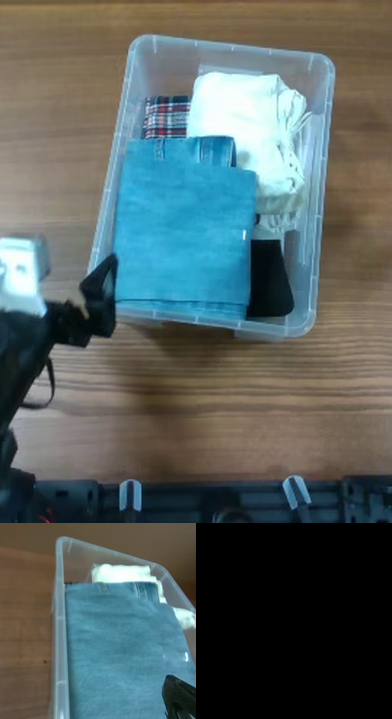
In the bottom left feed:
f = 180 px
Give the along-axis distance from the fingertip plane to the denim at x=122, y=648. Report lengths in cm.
11.2 centimeters
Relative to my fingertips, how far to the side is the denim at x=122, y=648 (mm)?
right: 54 millimeters
